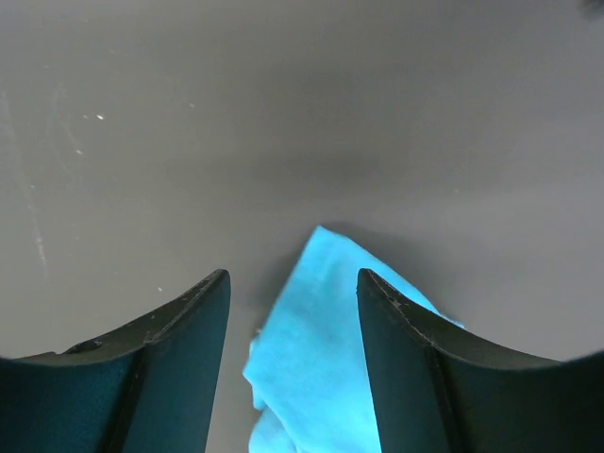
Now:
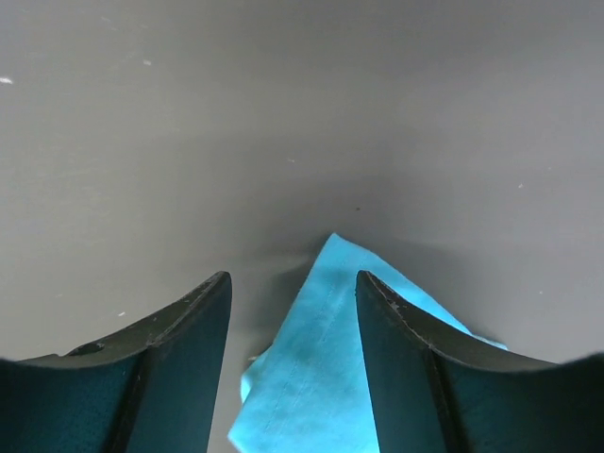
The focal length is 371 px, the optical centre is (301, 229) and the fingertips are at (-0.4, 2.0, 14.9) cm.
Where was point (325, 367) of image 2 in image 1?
[317, 321]
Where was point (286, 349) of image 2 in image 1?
[285, 306]
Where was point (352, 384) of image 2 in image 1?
[339, 335]
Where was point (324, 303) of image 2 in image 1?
[313, 276]
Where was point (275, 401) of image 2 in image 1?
[279, 346]
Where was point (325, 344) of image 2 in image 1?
[317, 305]
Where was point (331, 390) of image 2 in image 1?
[323, 338]
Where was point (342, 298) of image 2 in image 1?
[328, 272]
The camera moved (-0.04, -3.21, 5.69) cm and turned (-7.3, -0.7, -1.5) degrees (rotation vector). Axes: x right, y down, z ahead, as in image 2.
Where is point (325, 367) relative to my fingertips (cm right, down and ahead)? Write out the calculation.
Match in image 1: (317, 321)
Lens distortion: small
With the camera's turn undone = (317, 321) rotated by (7.3, 0.7, 1.5) degrees = (319, 273)
Parallax in y = 273 − 367 = -94 px
Pixels from centre = 273 − 229 = 44 px
Depth = (focal length × move down − pixels from centre × move ahead) ÷ parallax = (371 × (-3.21) − 44 × 5.69) ÷ (-94) = (-1190.91 − 250.36) ÷ (-94) = -1441.27 ÷ (-94) = 15.3 cm
Right of the camera = (x − centre x) × depth ÷ focal length = (325 − 301) × 15.3 ÷ 371 = 1.0 cm
Down from the camera = (y − centre y) × depth ÷ focal length = (367 − 229) × 15.3 ÷ 371 = 5.7 cm
From the fingertips = (right, down, depth) − fingertips = (1.0, 5.7, 15.3) − (-0.4, 2.0, 14.9) = (1.4, 3.7, 0.4) cm
Would the fingertips close on that exact spot? no
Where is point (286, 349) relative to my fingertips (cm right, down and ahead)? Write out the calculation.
Match in image 1: (285, 306)
Lens distortion: small
With the camera's turn undone = (285, 306) rotated by (7.3, 0.7, 1.5) degrees = (288, 257)
Parallax in y = 257 − 349 = -92 px
Pixels from centre = 257 − 229 = 28 px
Depth = (focal length × move down − pixels from centre × move ahead) ÷ parallax = (371 × (-3.21) − 28 × 5.69) ÷ (-92) = (-1190.91 − 159.32) ÷ (-92) = -1350.23 ÷ (-92) = 14.7 cm
Right of the camera = (x − centre x) × depth ÷ focal length = (286 − 301) × 14.7 ÷ 371 = -0.6 cm
Down from the camera = (y − centre y) × depth ÷ focal length = (349 − 229) × 14.7 ÷ 371 = 4.8 cm
From the fingertips = (right, down, depth) − fingertips = (-0.6, 4.8, 14.7) − (-0.4, 2.0, 14.9) = (-0.2, 2.8, -0.2) cm
Would the fingertips close on that exact spot? maybe
